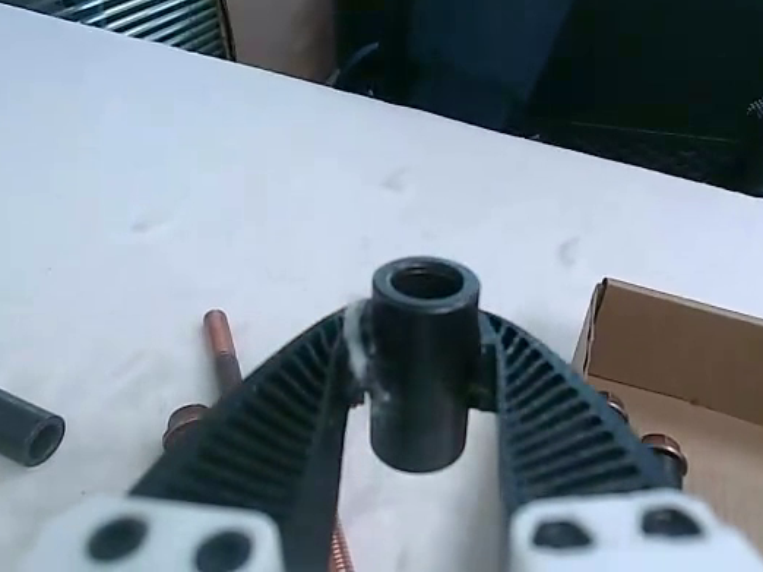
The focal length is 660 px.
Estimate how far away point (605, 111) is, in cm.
69.4
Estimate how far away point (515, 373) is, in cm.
10.8
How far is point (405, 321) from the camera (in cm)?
11.1
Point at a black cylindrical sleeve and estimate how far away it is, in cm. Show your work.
Pixel: (423, 375)
Endpoints: (424, 258), (424, 471)
Size in the image = 471 - 258 = 213 px
True size ≈ 4.0 cm
Depth = focal length × true size / size in the image = 660 × 4.0 / 213 = 12.4 cm
